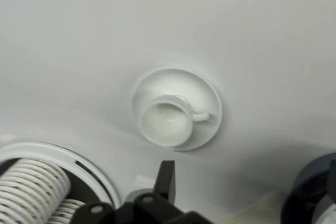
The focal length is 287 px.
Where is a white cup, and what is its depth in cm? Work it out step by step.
Location: (166, 124)
Edge pixels: (149, 140), (187, 101)
Size in the image = sqrt((187 - 149)**2 + (140 - 101)**2) = 54 px
True size ~ 7.0 cm
Depth = focal length * true size / size in the image = 287 * 7.0 / 54 = 37.2 cm
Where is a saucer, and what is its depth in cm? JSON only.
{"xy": [170, 81], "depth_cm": 37.2}
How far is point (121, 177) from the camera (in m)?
0.464
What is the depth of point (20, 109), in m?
0.429
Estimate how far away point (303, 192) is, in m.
0.360
